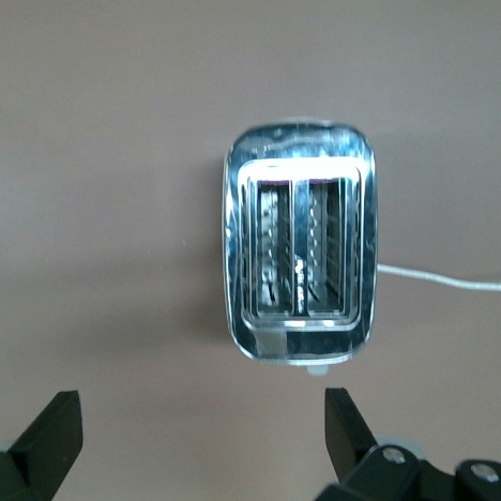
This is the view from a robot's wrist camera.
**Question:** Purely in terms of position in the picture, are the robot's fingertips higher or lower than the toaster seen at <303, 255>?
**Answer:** lower

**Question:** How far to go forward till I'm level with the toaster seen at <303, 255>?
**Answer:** 10.1 inches

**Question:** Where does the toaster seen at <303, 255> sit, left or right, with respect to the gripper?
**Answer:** right

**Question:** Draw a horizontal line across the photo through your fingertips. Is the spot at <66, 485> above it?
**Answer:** no

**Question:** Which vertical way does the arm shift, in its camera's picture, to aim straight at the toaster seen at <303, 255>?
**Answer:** up

